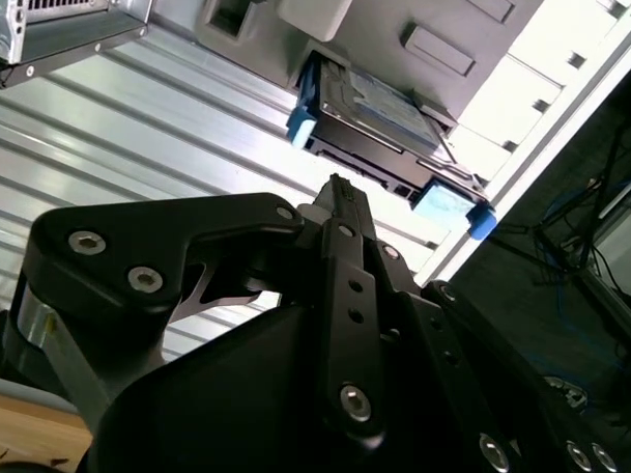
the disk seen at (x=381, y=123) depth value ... 22 centimeters
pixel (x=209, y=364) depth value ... 7 centimeters
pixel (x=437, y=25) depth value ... 29 centimeters
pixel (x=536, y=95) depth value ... 33 centimeters
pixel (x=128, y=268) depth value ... 8 centimeters
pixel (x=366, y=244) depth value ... 13 centimeters
